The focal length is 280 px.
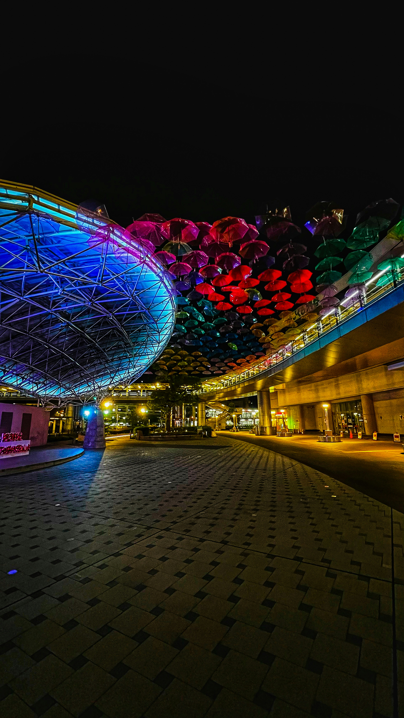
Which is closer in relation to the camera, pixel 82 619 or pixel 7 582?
pixel 82 619

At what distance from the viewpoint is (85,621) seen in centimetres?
342

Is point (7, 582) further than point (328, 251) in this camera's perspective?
No

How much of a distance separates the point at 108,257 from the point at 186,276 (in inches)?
171

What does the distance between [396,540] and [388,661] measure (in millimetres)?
3760

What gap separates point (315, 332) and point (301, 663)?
20.5m

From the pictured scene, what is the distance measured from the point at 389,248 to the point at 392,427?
22384mm

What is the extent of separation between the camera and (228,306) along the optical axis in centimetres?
1881

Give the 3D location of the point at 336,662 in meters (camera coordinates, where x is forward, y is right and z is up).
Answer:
(2.79, 1.34, -3.02)

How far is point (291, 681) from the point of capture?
8.37 ft

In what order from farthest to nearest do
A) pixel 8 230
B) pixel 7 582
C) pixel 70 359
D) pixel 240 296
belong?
pixel 70 359
pixel 240 296
pixel 8 230
pixel 7 582

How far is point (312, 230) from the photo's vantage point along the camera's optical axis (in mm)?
10469

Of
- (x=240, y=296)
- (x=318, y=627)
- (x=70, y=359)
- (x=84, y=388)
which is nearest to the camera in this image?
(x=318, y=627)

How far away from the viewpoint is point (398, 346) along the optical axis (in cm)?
1994

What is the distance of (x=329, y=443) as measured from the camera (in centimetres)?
2748

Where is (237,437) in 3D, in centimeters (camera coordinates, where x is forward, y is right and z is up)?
(3897, 496, -1093)

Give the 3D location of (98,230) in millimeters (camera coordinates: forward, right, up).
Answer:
(11242, -4151, 5165)

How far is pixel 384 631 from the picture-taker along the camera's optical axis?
3229 mm

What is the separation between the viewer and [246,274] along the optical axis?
14680mm

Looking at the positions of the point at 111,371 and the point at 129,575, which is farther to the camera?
the point at 111,371

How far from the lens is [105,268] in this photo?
50.2 feet

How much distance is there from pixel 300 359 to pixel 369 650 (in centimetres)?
2219

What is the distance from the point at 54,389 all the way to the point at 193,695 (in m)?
37.3
